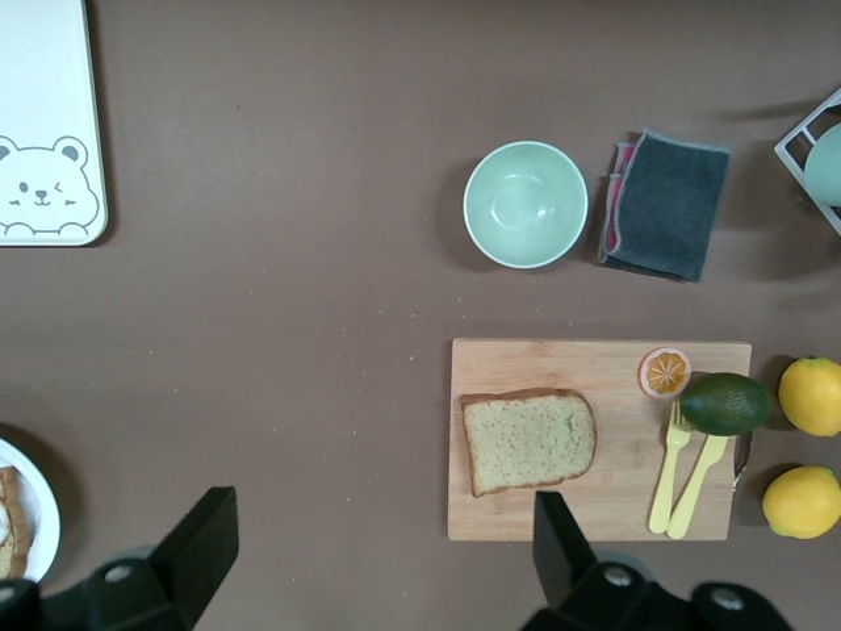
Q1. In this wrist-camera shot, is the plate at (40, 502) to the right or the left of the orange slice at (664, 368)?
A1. Left

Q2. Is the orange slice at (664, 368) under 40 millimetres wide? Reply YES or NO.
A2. NO

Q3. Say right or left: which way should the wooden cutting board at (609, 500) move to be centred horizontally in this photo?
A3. Left

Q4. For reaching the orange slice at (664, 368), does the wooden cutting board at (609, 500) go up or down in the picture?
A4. Up

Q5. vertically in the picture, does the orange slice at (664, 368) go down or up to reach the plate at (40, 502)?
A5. Down

